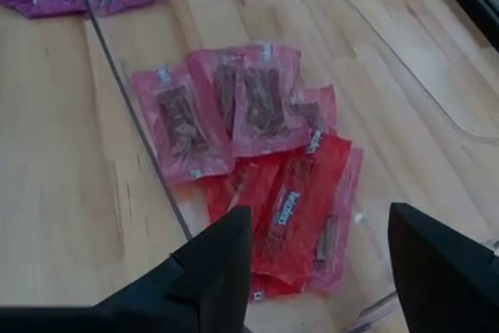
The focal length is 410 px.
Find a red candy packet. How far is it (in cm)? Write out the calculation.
Location: (173, 92)
Edges: (150, 133), (215, 112)
Size in pixels = √((215 - 150)² + (133 - 112)²) = 68 px
True size ≈ 4.9 cm
Depth = focal length × true size / size in pixels = 410 × 4.9 / 68 = 29.5 cm
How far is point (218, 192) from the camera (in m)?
0.273
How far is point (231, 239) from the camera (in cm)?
8.3
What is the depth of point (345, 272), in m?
0.269
